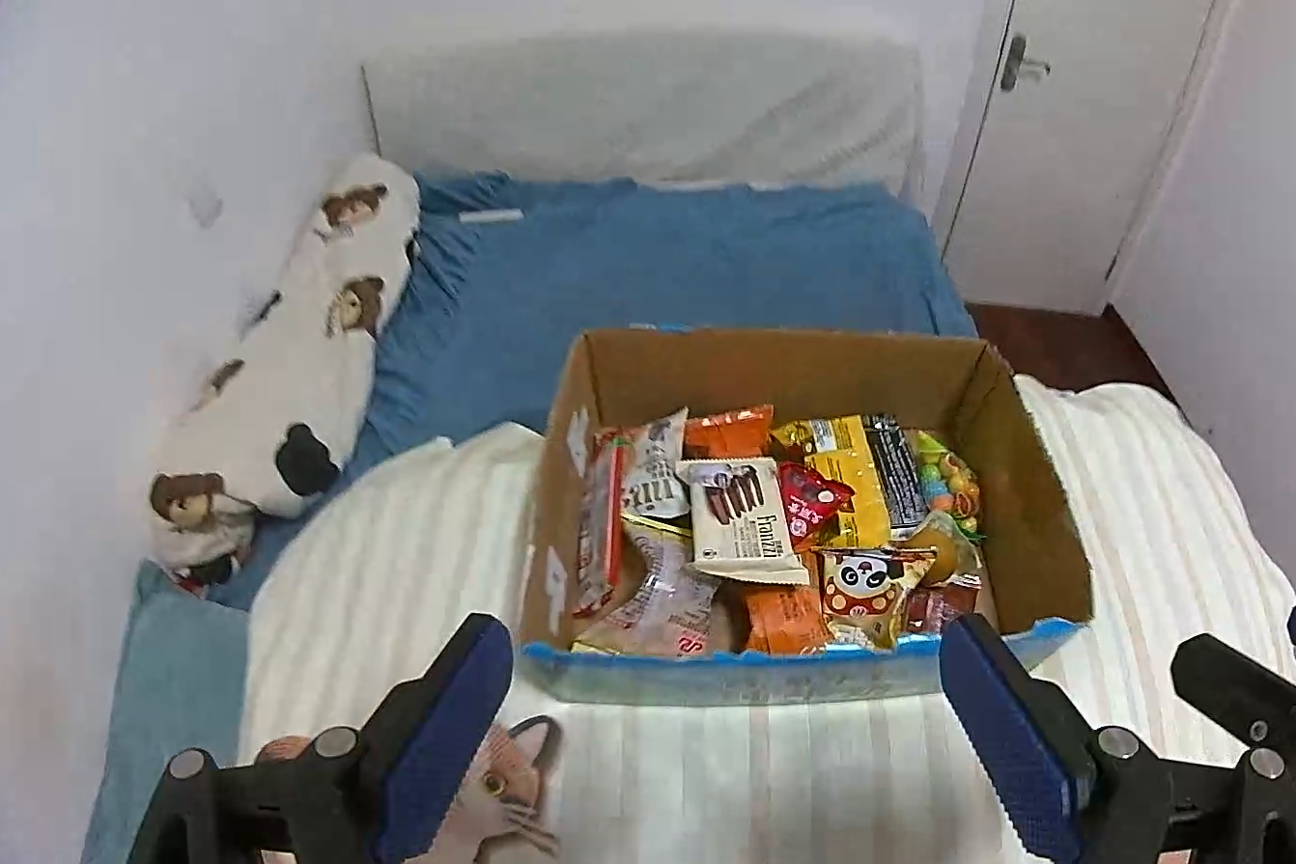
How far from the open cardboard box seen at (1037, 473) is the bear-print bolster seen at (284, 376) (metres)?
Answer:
Just about 1.135 metres.
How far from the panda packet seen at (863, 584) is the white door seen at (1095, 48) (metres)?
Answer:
Just about 1.960 metres.
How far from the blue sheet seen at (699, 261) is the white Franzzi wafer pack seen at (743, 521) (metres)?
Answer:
Just about 1.026 metres.
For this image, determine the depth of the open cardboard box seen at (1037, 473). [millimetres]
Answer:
Around 389 millimetres.
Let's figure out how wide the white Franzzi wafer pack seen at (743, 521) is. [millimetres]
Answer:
My estimate is 63 millimetres.
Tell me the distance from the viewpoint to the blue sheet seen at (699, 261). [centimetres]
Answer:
129.3 centimetres from the camera.
